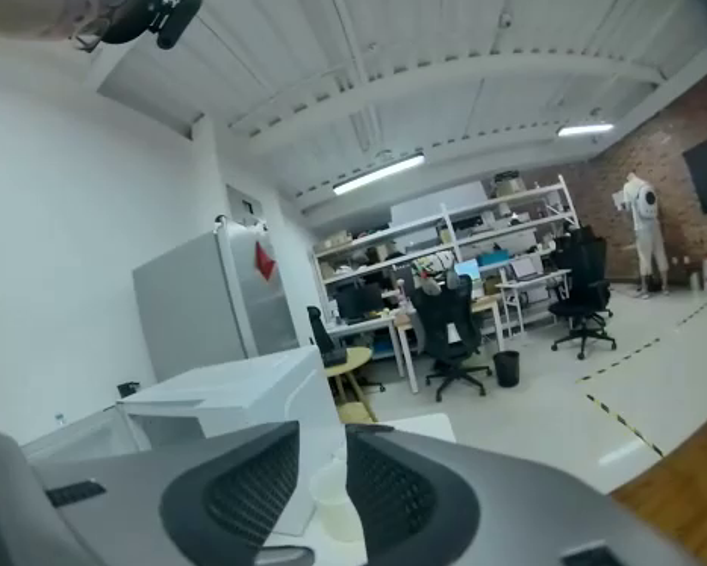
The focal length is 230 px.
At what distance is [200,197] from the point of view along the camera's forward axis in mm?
1458

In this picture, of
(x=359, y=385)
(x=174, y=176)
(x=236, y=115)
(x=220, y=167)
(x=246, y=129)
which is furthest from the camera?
(x=359, y=385)

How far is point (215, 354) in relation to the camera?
2.381ft

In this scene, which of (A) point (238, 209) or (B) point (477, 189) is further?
(B) point (477, 189)

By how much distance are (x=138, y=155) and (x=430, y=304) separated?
7.764ft

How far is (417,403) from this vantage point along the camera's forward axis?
1.917 metres

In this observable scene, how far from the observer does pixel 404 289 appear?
2719 mm

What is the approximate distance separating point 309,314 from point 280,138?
1.871 metres

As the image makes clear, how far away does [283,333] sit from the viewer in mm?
1006

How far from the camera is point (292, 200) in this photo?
361.4 centimetres

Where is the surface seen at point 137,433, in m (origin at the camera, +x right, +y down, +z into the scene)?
(-0.491, 0.336, 0.315)

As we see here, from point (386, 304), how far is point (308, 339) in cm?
136.9

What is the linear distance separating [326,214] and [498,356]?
3271 mm

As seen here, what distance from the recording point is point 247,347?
708 mm

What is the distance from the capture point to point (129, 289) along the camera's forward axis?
0.801m

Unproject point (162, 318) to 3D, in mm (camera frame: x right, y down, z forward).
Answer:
(-775, 128, 737)

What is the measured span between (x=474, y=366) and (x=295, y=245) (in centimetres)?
263.9

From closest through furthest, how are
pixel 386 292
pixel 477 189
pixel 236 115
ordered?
pixel 236 115, pixel 386 292, pixel 477 189

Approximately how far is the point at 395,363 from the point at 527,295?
2.589 m

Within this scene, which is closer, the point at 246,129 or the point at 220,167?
the point at 220,167

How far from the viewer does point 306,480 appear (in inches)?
11.47

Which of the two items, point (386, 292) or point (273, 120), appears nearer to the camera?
point (273, 120)

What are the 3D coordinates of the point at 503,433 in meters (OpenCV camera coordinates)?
(1.036, 0.958, 1.216)
